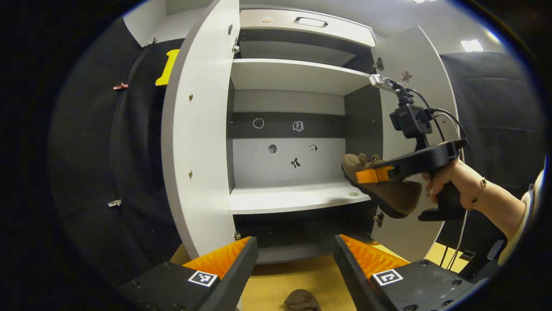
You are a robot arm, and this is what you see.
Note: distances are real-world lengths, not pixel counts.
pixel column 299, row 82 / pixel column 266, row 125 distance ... 9 inches.
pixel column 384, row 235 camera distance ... 15 inches.
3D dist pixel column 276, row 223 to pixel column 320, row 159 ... 14 inches.
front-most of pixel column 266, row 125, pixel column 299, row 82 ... Pixel column 299, row 82.
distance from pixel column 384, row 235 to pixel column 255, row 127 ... 26 inches.
